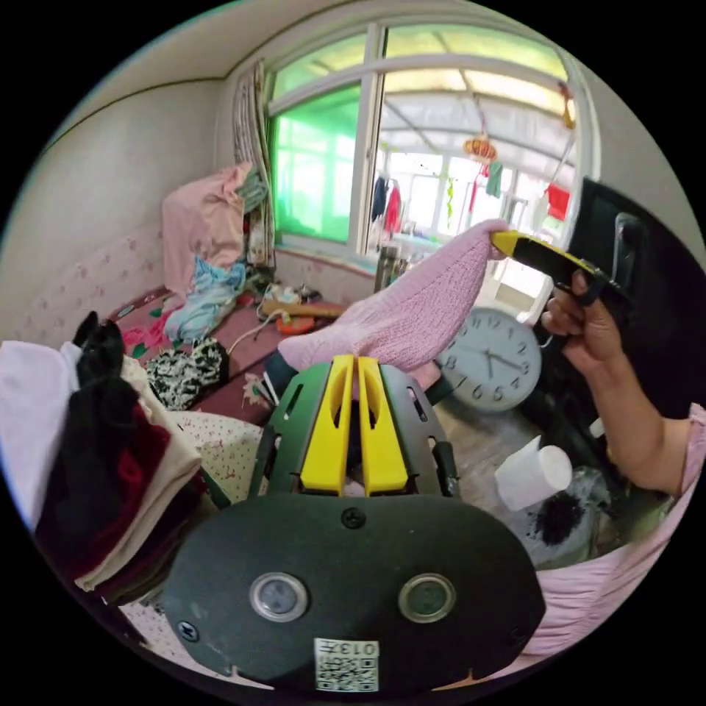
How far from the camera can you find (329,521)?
45 mm

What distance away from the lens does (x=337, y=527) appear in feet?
0.144

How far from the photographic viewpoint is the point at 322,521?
1.78 inches

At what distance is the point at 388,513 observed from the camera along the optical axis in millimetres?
47

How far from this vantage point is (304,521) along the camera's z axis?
1.76 inches

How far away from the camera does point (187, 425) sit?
1.450 ft
